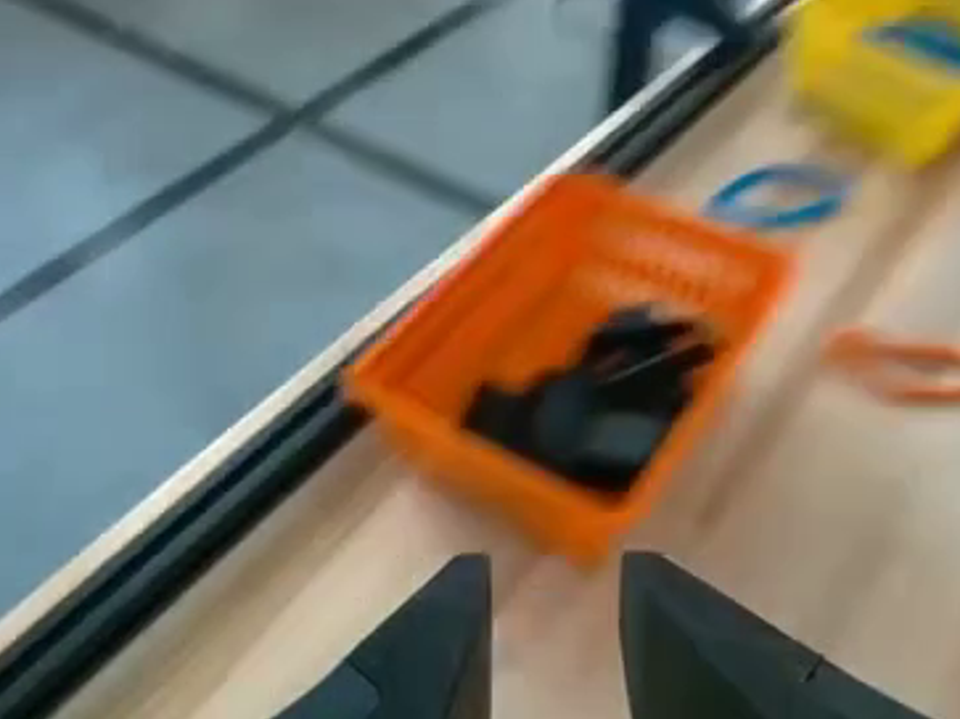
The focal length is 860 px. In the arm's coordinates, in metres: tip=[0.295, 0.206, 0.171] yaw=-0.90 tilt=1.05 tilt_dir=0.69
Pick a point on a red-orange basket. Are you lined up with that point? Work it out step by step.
Red-orange basket: pixel (577, 360)
Where the gripper would land if lowered straight down: below the image
Error right in the image ≈ 0.019 m
Error up in the image ≈ 0.184 m
Image right, in the arm's axes = (cos(yaw), sin(yaw)) = (cos(-0.90), sin(-0.90)) = (0.622, -0.783)
Image up, in the arm's axes = (-sin(yaw), cos(yaw)) = (0.783, 0.622)
Move = error right · image right + error up · image up = 0.019 · (0.622, -0.783) + 0.184 · (0.783, 0.622) = (0.156, 0.100) m
Target = tip + move = (0.295, 0.206) + (0.156, 0.100) = (0.451, 0.306) m
Length of the move = √(0.156² + 0.100²) = 0.185 m
Lined up (within 0.02 m)? 0.185 ≥ 0.02, so no
